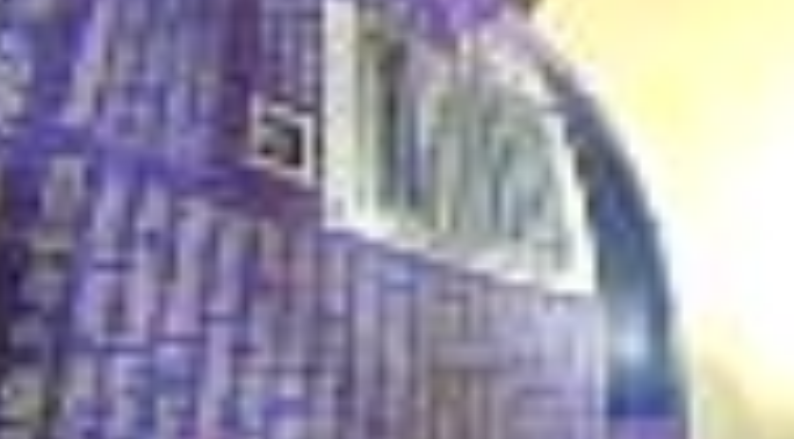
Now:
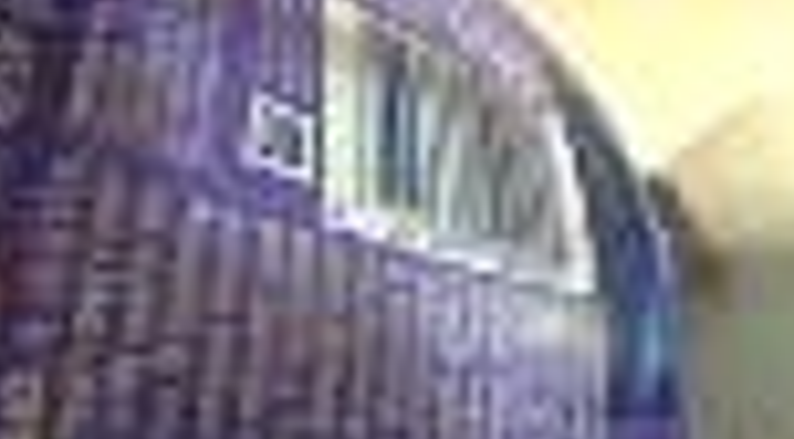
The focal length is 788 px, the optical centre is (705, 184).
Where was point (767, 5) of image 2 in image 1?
[704, 232]
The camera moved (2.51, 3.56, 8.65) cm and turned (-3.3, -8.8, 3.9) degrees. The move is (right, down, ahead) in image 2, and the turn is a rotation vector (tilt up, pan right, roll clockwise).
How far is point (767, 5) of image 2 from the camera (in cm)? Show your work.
Match in image 1: (704, 232)
Lens distortion: small
Without the rotation = (704, 232) rotated by (3.3, 8.8, -3.9) degrees = (828, 183)
Parallax in y = 183 - 5 = 178 px
Pixels from centre = 183 - 184 = -1 px
Depth = (focal length * move down - pixels from centre * move ahead) / parallax = (788 * 3.56 - (-1) * 8.65) / 178 = (2805.28 - (-8.65)) / 178 = 2813.93 / 178 = 15.8 cm
